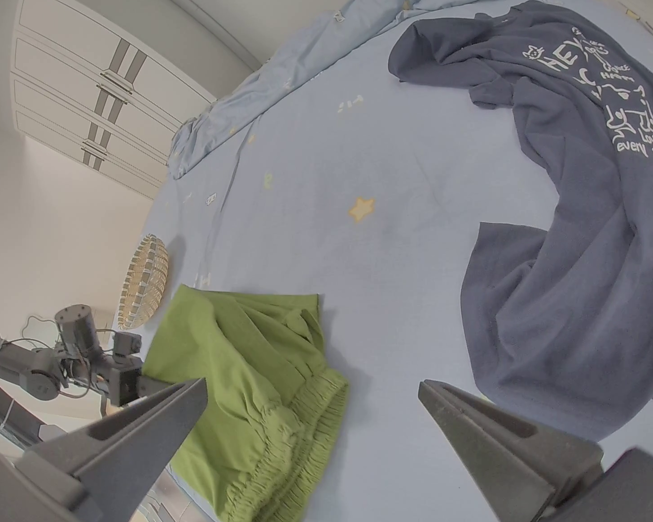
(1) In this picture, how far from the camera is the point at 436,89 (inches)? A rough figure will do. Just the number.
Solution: 11
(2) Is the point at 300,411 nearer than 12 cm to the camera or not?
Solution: no
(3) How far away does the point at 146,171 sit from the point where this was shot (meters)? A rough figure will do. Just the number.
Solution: 1.61
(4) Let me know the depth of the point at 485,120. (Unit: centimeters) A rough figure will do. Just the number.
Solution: 22
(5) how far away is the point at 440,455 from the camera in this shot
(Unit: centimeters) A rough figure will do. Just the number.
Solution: 14
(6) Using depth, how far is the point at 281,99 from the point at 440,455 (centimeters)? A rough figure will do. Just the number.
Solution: 77
